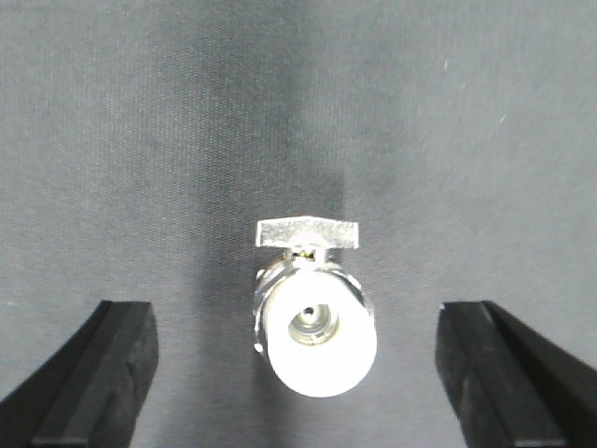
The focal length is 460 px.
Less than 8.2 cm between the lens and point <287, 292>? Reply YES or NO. NO
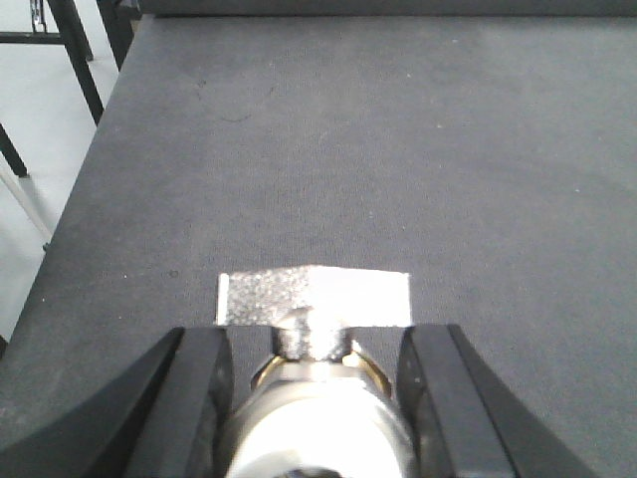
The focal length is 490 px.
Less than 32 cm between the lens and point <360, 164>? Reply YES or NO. NO
